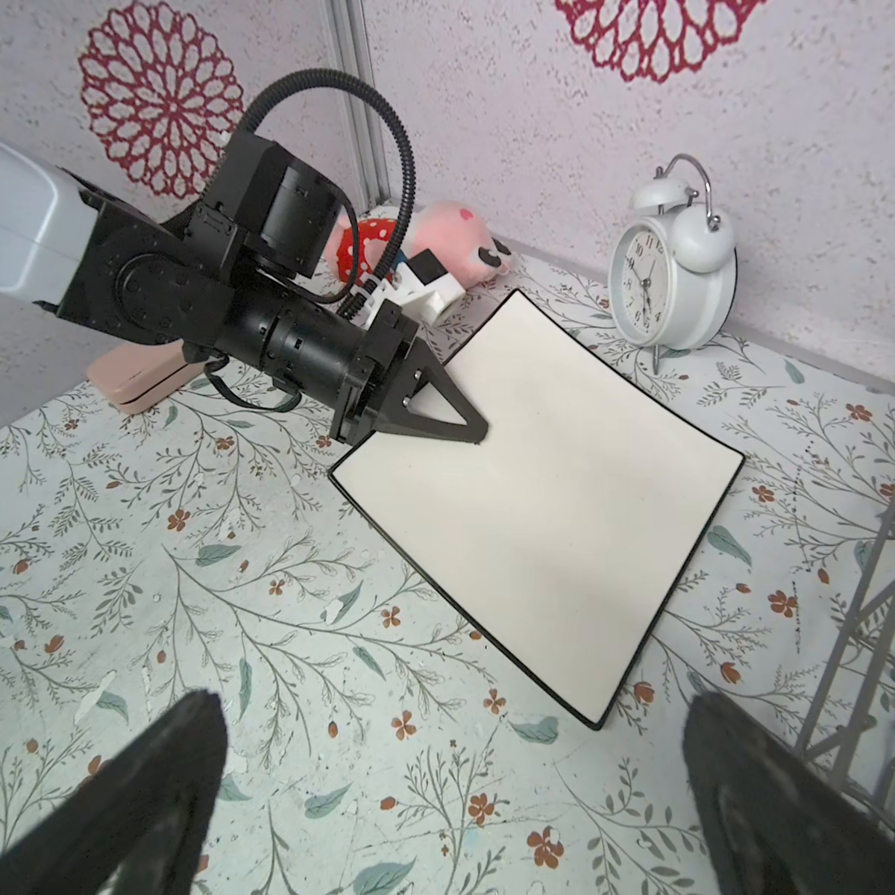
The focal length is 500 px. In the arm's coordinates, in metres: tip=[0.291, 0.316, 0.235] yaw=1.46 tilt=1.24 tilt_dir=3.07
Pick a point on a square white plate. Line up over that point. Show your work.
Square white plate: at (549, 523)
Going straight down, the gripper lands at: (502, 865)
Offset right in the image ≈ 0.046 m
Offset up in the image ≈ 0.172 m
Image right, in the arm's axes = (cos(yaw), sin(yaw)) = (cos(1.46), sin(1.46)) = (0.111, 0.994)
Image up, in the arm's axes = (-sin(yaw), cos(yaw)) = (-0.994, 0.111)
Move = offset right × image right + offset up × image up = 0.046 × (0.111, 0.994) + 0.172 × (-0.994, 0.111) = (-0.166, 0.065) m
Target = tip + move = (0.291, 0.316) + (-0.166, 0.065) = (0.125, 0.381) m
Distance to move = √((-0.166)² + 0.065²) = 0.178 m
Lined up before the move (within 0.02 m)? 0.178 ≥ 0.02, so no
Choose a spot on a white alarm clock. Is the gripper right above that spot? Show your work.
White alarm clock: at (673, 256)
Going straight down, the gripper lands at: (502, 865)
Offset right in the image ≈ 0.160 m
Offset up in the image ≈ 0.332 m
Image right, in the arm's axes = (cos(yaw), sin(yaw)) = (cos(1.46), sin(1.46)) = (0.111, 0.994)
Image up, in the arm's axes = (-sin(yaw), cos(yaw)) = (-0.994, 0.111)
Move = offset right × image right + offset up × image up = 0.160 × (0.111, 0.994) + 0.332 × (-0.994, 0.111) = (-0.312, 0.196) m
Target = tip + move = (0.291, 0.316) + (-0.312, 0.196) = (-0.021, 0.512) m
Distance to move = √((-0.312)² + 0.196²) = 0.368 m
Lined up (within 0.02 m)? 0.368 ≥ 0.02, so no
